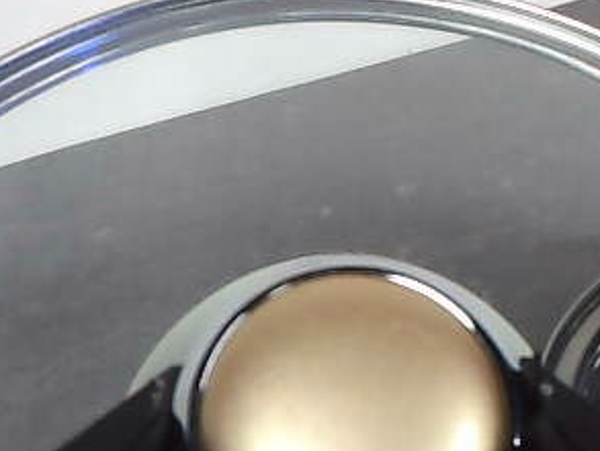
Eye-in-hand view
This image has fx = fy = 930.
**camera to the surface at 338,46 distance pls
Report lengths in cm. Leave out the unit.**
86.6

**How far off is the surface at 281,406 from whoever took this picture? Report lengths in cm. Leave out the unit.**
10.9

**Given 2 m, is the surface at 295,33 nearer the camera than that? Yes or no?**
Yes.

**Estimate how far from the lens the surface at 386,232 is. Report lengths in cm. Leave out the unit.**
70.4

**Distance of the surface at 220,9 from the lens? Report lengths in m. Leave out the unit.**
0.179

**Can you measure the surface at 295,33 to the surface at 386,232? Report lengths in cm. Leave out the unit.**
24.4

